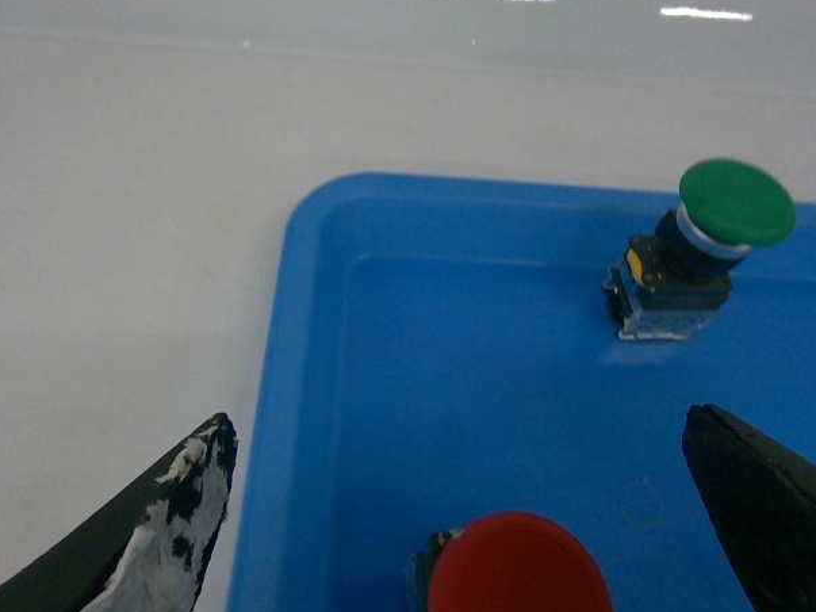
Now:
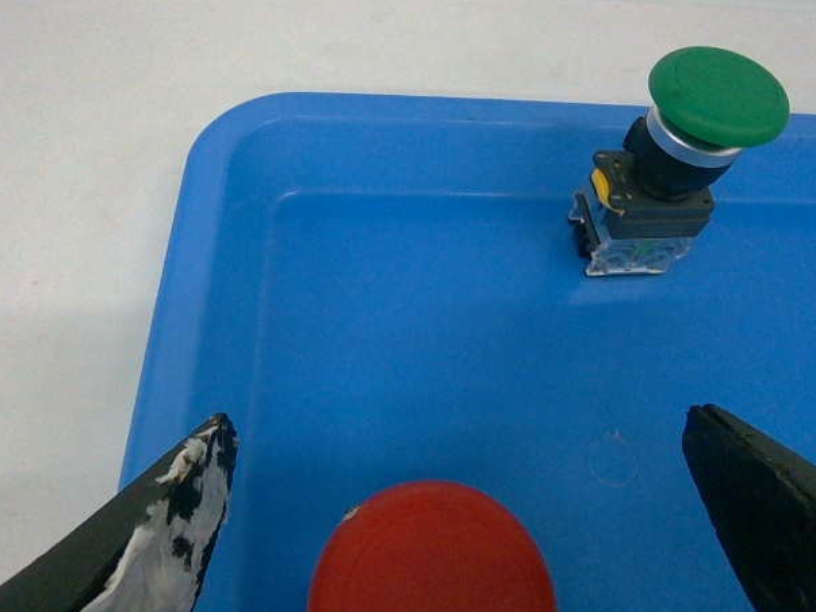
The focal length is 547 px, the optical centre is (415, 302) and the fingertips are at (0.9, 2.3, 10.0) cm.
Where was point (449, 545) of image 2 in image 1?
[533, 562]
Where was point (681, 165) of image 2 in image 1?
[704, 255]
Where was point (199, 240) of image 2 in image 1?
[300, 298]
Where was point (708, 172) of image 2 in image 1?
[726, 262]
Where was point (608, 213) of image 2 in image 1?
[640, 288]
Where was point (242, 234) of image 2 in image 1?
[329, 291]
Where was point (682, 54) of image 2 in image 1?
[707, 166]
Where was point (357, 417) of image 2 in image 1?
[423, 451]
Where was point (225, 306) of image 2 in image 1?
[317, 352]
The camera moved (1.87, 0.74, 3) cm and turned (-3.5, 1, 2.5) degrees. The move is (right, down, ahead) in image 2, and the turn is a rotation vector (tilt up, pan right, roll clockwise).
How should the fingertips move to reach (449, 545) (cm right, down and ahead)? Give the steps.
Match in image 1: (533, 562)
Lens distortion: small
Without the rotation = (533, 562) rotated by (3.5, -1, -2.5) degrees = (530, 516)
Shift in x = 530 − 449 = 81 px
Pixels from centre = 530 − 415 = 115 px
Depth = (focal length × move right − pixels from centre × move ahead) ÷ shift = (547 × 1.87 − 115 × 3) ÷ 81 = (1022.89 − 345) ÷ 81 = 677.89 ÷ 81 = 8.4 cm
Right of the camera = (x − centre x) × depth ÷ focal length = (449 − 415) × 8.4 ÷ 547 = 0.5 cm
Down from the camera = (y − centre y) × depth ÷ focal length = (545 − 302) × 8.4 ÷ 547 = 3.7 cm
From the fingertips = (right, down, depth) − fingertips = (0.5, 3.7, 8.4) − (0.9, 2.3, 10.0) = (-0.4, 1.4, -1.6) cm
Between the fingers? yes
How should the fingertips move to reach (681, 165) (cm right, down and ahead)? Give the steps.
Match in image 1: (704, 255)
Lens distortion: small
Without the rotation = (704, 255) rotated by (3.5, -1, -2.5) degrees = (691, 209)
Shift in y = 209 − 165 = 44 px
Pixels from centre = 209 − 302 = -93 px
Depth = (focal length × move down − pixels from centre × move ahead) ÷ shift = (547 × 0.74 − (-93) × 3) ÷ 44 = (404.78 − (-279)) ÷ 44 = 683.78 ÷ 44 = 15.5 cm
Right of the camera = (x − centre x) × depth ÷ focal length = (681 − 415) × 15.5 ÷ 547 = 7.5 cm
Down from the camera = (y − centre y) × depth ÷ focal length = (165 − 302) × 15.5 ÷ 547 = -3.9 cm
From the fingertips = (right, down, depth) − fingertips = (7.5, -3.9, 15.5) − (0.9, 2.3, 10.0) = (6.6, -6.2, 5.5) cm
Between the fingers? no
